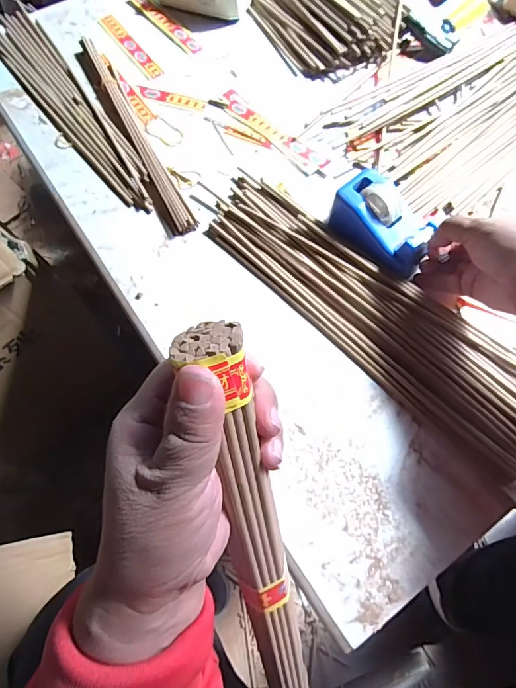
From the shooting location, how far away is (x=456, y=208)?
44.0cm

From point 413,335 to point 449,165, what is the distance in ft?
0.701

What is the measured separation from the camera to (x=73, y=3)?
0.576m

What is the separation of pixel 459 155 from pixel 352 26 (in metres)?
0.206

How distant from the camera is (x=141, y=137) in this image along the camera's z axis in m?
0.465

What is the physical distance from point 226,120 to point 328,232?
20.0 cm

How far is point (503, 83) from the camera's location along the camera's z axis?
0.506 m

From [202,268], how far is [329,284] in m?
0.127

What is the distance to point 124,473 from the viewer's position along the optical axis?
166 mm

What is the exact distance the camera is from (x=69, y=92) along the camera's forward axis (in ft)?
1.639

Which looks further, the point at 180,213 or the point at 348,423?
the point at 180,213

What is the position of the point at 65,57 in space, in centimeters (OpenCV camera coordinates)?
(-24.1, -36.0, 52.7)

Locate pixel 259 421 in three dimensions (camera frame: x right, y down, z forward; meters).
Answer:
(0.001, 0.034, 0.186)

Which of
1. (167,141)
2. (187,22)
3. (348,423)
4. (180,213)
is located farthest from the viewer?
(187,22)

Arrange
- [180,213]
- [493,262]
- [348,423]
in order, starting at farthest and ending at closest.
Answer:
[180,213] > [348,423] > [493,262]

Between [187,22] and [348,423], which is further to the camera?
[187,22]

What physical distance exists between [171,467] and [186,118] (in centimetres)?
46.1

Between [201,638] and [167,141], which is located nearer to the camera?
[201,638]

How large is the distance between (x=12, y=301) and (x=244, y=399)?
433 mm

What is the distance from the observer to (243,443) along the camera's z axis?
184mm

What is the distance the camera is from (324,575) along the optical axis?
1.035 feet

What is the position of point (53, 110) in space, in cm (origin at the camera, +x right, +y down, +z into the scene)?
(-24.1, -27.4, 49.5)

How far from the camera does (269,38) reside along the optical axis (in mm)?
541
